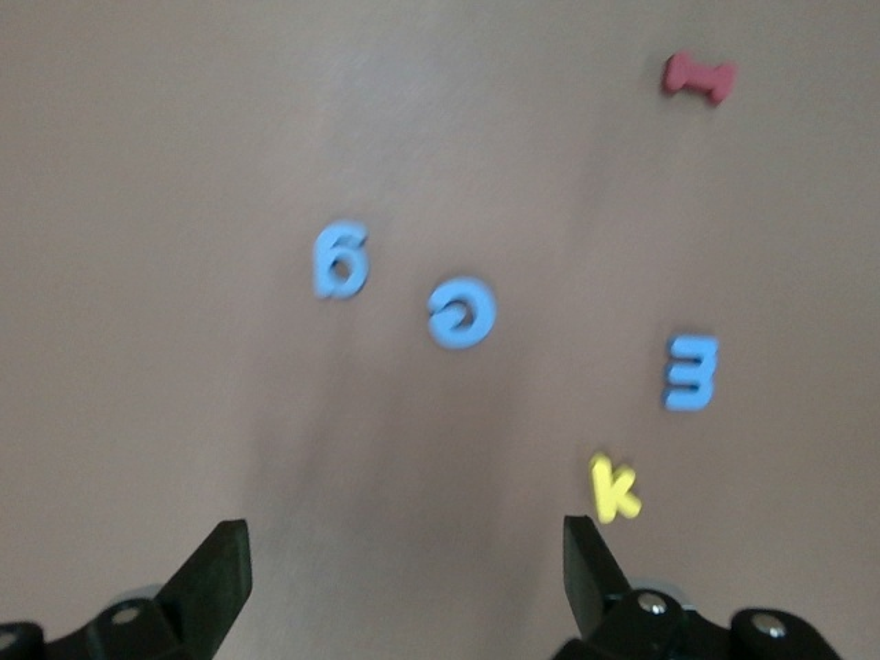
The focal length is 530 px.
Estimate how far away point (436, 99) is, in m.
0.25
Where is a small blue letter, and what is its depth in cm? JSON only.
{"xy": [689, 392], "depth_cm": 27.0}
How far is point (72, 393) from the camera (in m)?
0.25
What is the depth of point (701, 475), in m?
0.28
